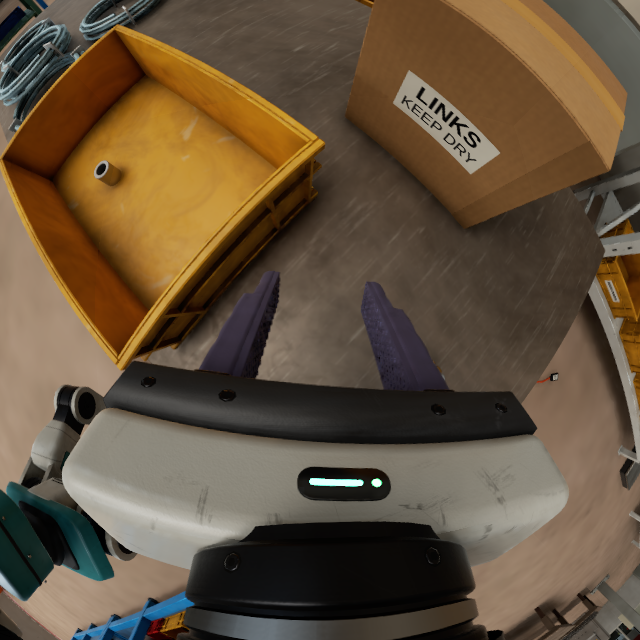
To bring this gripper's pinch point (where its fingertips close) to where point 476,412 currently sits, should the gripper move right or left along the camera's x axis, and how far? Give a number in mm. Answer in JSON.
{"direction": "right", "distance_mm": 46}

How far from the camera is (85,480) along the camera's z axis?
0.039 metres

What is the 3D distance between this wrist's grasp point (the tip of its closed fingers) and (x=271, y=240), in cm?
20.2

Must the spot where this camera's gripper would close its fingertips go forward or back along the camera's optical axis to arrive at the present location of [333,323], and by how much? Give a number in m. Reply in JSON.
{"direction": "forward", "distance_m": 0.184}

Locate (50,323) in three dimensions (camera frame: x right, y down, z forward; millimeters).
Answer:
(-1359, 18, 995)

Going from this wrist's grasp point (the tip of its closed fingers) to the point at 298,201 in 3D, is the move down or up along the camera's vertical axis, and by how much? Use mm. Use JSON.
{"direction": "up", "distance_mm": 137}

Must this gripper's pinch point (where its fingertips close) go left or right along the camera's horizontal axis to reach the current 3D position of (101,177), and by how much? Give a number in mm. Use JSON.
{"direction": "left", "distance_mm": 336}

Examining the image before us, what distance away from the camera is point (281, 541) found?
0.036 metres

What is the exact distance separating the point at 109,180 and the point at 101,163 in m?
0.033

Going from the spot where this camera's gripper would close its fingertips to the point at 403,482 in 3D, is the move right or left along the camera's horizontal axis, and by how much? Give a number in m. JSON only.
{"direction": "right", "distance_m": 0.016}

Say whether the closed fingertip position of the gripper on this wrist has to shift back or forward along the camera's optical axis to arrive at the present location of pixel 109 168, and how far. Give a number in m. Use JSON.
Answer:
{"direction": "forward", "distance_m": 0.107}

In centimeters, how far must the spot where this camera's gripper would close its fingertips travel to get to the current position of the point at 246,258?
19.7

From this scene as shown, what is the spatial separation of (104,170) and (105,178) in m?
0.027

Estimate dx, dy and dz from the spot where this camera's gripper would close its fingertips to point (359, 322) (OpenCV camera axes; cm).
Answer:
(5.3, 2.4, 18.6)

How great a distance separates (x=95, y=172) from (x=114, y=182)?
4.0 centimetres

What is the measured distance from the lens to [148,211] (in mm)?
359

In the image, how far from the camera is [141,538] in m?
0.043

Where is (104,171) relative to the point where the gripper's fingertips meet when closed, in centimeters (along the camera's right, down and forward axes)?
(-33.1, -20.7, 10.3)

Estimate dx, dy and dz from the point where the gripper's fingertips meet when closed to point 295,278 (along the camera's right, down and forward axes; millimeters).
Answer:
(-34, -35, 177)

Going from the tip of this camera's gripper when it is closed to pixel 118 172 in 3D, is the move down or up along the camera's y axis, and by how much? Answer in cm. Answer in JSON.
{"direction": "up", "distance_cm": 21.7}
